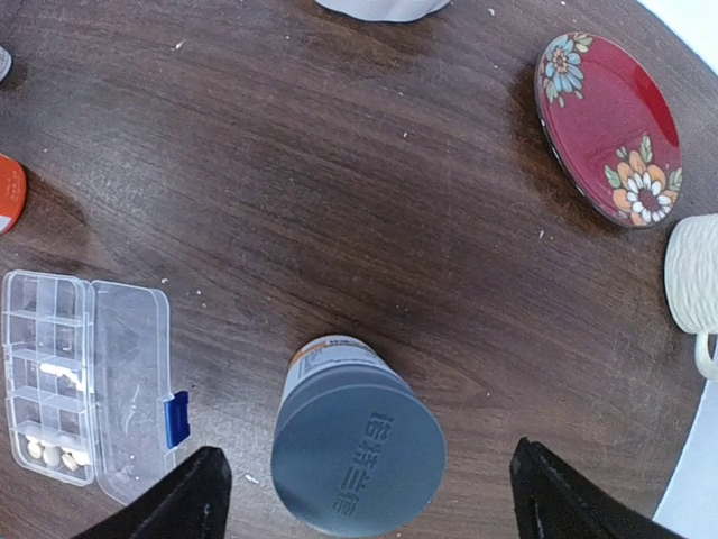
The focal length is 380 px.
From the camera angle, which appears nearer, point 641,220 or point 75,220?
point 75,220

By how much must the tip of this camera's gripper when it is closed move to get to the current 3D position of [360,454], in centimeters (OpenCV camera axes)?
(-0.3, -0.3, 0.4)

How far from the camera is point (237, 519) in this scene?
0.19 meters

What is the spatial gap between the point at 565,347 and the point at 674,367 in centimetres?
13.9

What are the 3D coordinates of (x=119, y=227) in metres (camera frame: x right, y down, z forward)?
(-0.143, -0.023, 0.190)

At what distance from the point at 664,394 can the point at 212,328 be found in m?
0.35

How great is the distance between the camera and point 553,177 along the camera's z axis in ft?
0.76

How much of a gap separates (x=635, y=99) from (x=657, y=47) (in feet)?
0.39

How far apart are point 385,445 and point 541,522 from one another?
48 mm

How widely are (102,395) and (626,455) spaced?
14.94 inches

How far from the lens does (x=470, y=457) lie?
213mm

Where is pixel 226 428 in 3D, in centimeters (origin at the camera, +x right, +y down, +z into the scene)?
(-7.9, 9.2, 19.3)

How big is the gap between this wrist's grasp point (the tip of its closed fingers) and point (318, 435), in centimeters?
1.7

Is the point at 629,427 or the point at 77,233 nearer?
the point at 77,233

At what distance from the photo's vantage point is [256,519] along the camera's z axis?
0.19 m

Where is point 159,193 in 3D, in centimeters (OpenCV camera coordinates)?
(-11.7, -4.2, 19.4)

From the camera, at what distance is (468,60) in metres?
0.23

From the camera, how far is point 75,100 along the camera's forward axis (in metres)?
0.19

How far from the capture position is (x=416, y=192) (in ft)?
0.71

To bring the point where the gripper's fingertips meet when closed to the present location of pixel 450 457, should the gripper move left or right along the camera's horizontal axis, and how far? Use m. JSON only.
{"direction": "right", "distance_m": 0.051}

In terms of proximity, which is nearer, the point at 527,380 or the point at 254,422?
the point at 254,422

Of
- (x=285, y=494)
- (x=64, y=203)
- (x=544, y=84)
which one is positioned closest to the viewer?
(x=285, y=494)

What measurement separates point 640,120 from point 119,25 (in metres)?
0.41

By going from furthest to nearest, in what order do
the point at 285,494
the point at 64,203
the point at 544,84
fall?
the point at 544,84 → the point at 64,203 → the point at 285,494

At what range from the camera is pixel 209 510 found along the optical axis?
0.268ft

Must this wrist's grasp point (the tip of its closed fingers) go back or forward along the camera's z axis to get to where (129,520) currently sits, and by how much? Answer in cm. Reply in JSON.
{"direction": "back", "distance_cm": 3.9}

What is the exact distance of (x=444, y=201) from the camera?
0.717 feet
